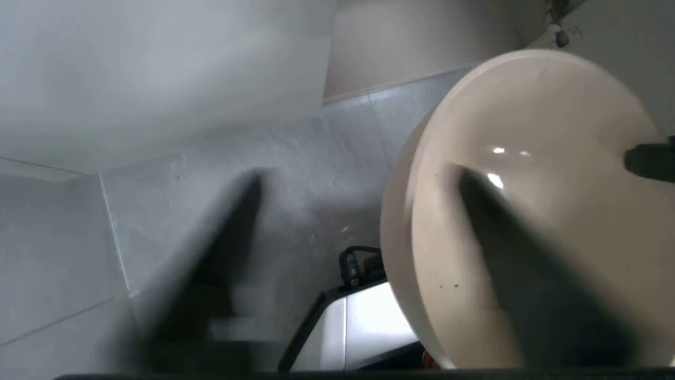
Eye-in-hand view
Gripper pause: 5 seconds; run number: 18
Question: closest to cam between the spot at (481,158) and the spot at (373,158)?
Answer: The spot at (481,158).

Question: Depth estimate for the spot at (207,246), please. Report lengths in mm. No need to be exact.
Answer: 665 mm.

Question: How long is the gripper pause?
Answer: 5 seconds

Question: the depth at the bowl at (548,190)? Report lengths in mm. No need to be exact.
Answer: 136 mm.

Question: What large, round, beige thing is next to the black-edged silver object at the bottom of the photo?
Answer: Bowl

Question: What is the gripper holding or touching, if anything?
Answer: It doesn't clearly hold anything, but its blurry dark fingers are on either side of the bowl's rim.

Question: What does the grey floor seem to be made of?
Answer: Stone or ceramic tiles

